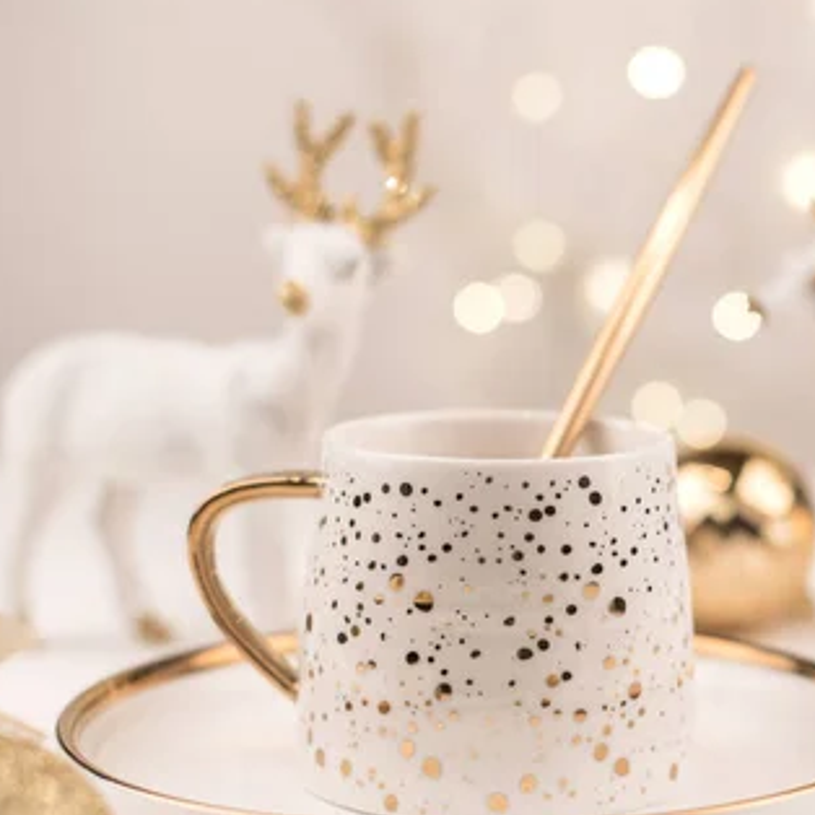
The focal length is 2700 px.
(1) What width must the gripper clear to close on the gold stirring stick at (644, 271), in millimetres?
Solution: Roughly 7 mm.
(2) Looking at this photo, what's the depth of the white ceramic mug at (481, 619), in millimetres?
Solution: That's 563 mm.
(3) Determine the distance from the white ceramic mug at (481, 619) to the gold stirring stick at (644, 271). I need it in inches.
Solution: Best guess: 3.7 in.
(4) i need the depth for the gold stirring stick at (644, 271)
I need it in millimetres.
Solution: Its depth is about 609 mm.
